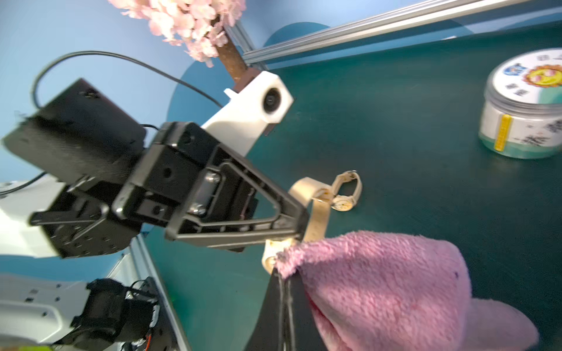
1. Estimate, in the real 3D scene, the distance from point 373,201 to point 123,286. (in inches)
19.1
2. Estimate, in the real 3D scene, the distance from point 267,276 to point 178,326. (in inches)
8.2
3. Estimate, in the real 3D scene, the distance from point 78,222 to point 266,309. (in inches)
7.7
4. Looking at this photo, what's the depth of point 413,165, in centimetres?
32.0
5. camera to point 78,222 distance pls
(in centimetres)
17.0
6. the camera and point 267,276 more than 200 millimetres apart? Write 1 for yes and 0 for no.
1
